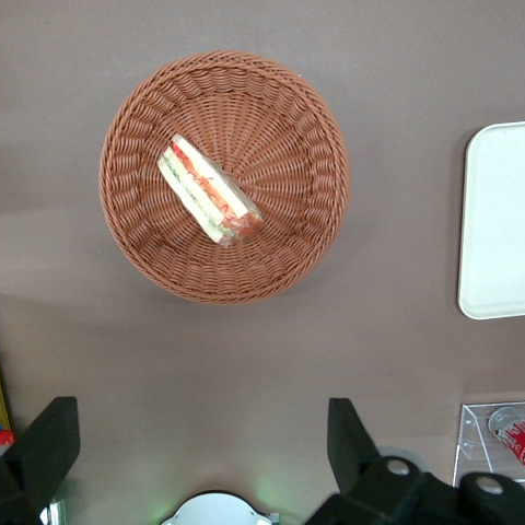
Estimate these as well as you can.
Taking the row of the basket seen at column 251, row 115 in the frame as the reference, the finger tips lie below it.
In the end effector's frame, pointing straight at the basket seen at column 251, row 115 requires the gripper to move up.
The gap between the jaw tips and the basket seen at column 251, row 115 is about 0.422 meters.
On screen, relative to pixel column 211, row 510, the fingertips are higher.
